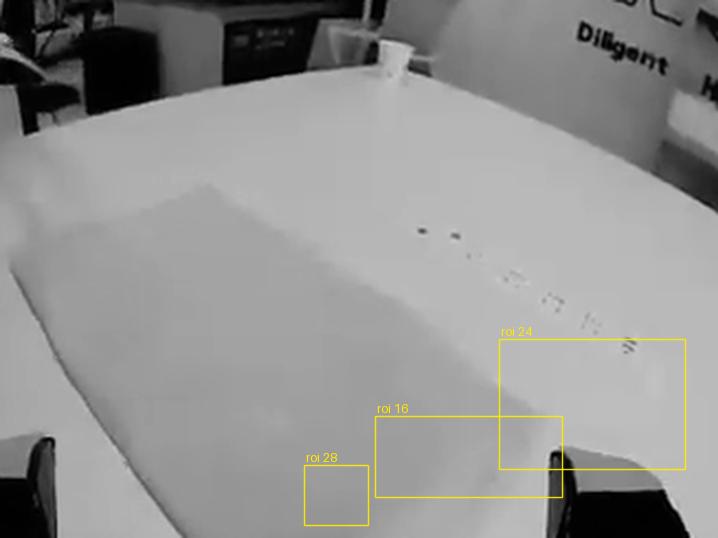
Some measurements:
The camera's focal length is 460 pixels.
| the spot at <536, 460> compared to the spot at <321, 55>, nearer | the spot at <536, 460> |
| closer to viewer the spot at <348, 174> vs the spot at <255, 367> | the spot at <255, 367> |
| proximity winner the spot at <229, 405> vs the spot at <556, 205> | the spot at <229, 405> |
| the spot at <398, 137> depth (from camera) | 26 inches |
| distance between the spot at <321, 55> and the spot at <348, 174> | 76 inches |
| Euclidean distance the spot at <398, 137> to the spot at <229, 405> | 20 inches |
